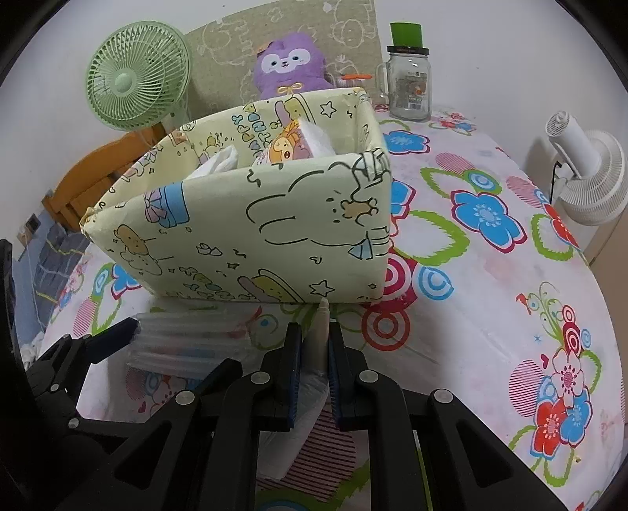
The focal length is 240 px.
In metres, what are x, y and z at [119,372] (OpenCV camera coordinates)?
(-0.163, 0.087, 0.141)

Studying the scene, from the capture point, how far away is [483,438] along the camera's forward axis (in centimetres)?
4.3

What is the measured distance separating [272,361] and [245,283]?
5.6 centimetres

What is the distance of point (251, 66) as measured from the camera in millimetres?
371

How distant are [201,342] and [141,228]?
87mm

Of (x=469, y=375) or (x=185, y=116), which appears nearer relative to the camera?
(x=469, y=375)

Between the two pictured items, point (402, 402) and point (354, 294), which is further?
point (354, 294)

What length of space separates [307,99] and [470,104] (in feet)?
1.59

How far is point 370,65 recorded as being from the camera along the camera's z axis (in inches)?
14.06

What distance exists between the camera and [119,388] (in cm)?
13.2

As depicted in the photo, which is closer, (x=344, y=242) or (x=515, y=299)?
(x=344, y=242)

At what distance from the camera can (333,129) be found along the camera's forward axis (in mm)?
188

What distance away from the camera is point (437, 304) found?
0.449 ft

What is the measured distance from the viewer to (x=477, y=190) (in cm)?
19.8

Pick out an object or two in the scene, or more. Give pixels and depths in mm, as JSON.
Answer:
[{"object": "printed soft pack", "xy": [287, 147], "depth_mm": 106}]

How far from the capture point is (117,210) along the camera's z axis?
9.6cm

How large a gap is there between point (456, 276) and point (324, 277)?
0.316 feet

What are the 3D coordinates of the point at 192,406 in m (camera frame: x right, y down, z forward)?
(-0.038, 0.043, 0.061)
